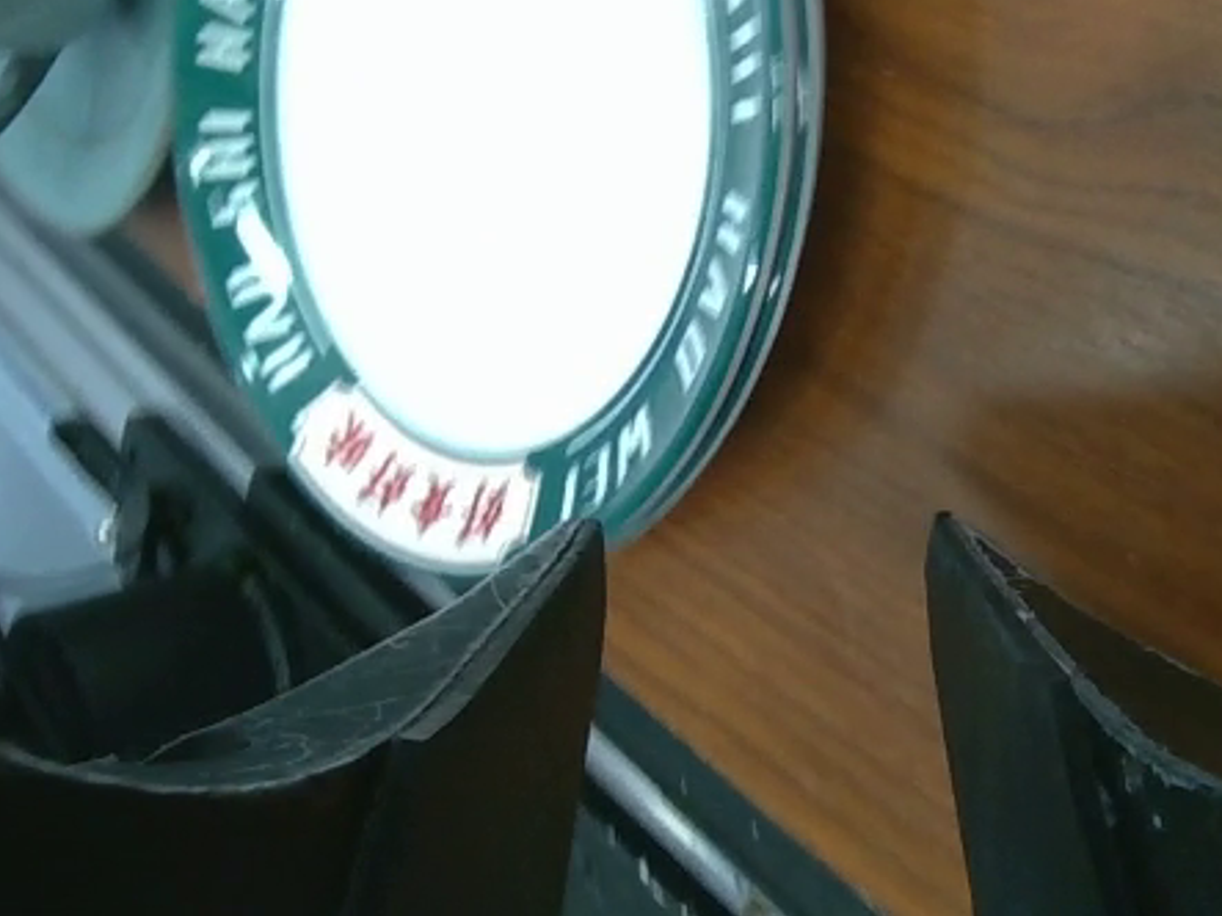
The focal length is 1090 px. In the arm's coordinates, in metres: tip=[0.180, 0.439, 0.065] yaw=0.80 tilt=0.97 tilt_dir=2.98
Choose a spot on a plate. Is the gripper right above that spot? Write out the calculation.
Plate: pixel (489, 4)
Where the gripper would land: (955, 488)
Error right in the image: about -0.103 m
Error up in the image: about 0.093 m
Image right, in the arm's axes = (cos(yaw), sin(yaw)) = (cos(0.80), sin(0.80)) = (0.697, 0.717)
Image up, in the arm's axes = (-sin(yaw), cos(yaw)) = (-0.717, 0.697)
Move = error right * image right + error up * image up = -0.103 * (0.697, 0.717) + 0.093 * (-0.717, 0.697) = (-0.138, -0.009) m
Goal = tip + move = (0.180, 0.439) + (-0.138, -0.009) = (0.042, 0.430) m
Length of the move = sqrt((-0.138)^2 + (-0.009)^2) = 0.138 m
Lined up (within 0.02 m)? 0.138 >= 0.02, so no
